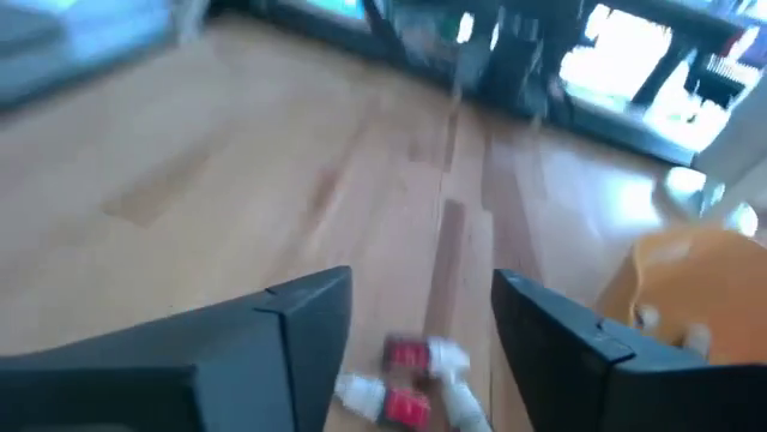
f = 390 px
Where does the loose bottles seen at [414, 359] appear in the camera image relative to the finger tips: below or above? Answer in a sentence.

The loose bottles seen at [414, 359] appears below the finger tips in the camera image.

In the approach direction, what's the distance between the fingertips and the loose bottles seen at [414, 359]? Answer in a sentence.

The fingertips would draw even with the loose bottles seen at [414, 359] after a forward move of 2.8 inches.

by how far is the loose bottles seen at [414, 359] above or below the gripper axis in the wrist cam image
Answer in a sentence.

The up/down offset of the loose bottles seen at [414, 359] from the tool axis, in the gripper's frame, is 3.5 inches down.

